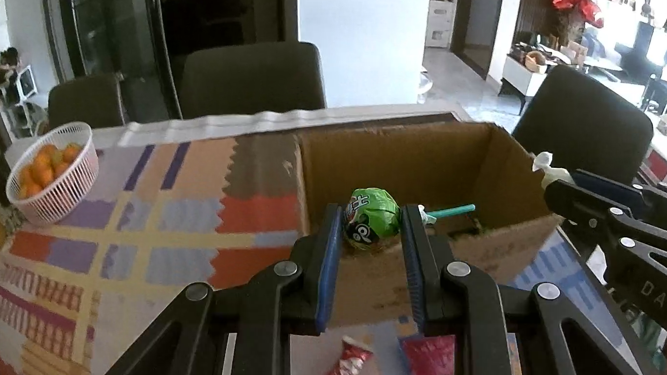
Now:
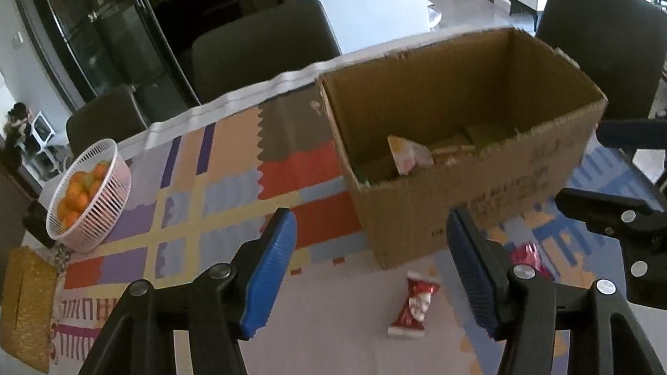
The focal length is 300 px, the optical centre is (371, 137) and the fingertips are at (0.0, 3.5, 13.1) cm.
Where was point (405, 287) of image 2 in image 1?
[339, 348]
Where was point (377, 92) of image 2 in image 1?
[348, 161]
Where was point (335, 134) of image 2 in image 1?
[300, 189]
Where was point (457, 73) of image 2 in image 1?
[430, 158]
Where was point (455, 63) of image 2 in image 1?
[430, 148]
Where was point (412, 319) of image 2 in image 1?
out of view
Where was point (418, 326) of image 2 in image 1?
out of view
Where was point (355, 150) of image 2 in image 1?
[315, 209]
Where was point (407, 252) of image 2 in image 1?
[347, 316]
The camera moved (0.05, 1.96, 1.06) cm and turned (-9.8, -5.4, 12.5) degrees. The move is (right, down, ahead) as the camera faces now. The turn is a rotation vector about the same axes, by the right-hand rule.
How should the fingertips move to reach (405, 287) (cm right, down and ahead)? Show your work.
Same point in image 1: (339, 348)
Lens distortion: too large to triangulate
Depth ~ 27.0 cm
Right of the camera ~ 3.4 cm
Down from the camera ~ 14.9 cm
From the fingertips = (right, down, depth) - fingertips = (3.4, 14.9, 27.0) - (0.0, 3.5, 13.1) = (3.4, 11.4, 13.9) cm
Between the fingers? no
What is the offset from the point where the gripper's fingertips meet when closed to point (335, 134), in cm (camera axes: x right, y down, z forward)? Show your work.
Same point in image 1: (300, 189)
Lens distortion: too large to triangulate
Depth ~ 21.8 cm
Right of the camera = (x - centre x) * depth / focal length = (335 - 371) * 21.8 / 300 = -2.6 cm
Down from the camera = (y - centre y) * depth / focal length = (134 - 137) * 21.8 / 300 = -0.2 cm
From the fingertips = (right, down, depth) - fingertips = (-2.6, -0.2, 21.8) - (0.0, 3.5, 13.1) = (-2.6, -3.7, 8.7) cm
Between the fingers? no
